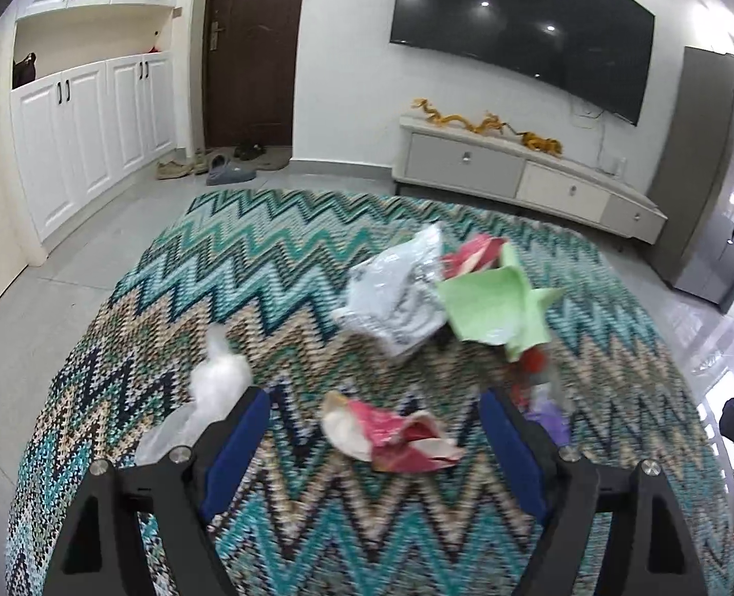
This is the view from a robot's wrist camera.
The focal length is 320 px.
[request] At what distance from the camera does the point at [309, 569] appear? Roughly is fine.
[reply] Approx. 11 cm
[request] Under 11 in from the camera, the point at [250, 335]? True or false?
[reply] True
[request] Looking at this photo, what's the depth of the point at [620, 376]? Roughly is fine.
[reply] Approx. 21 cm
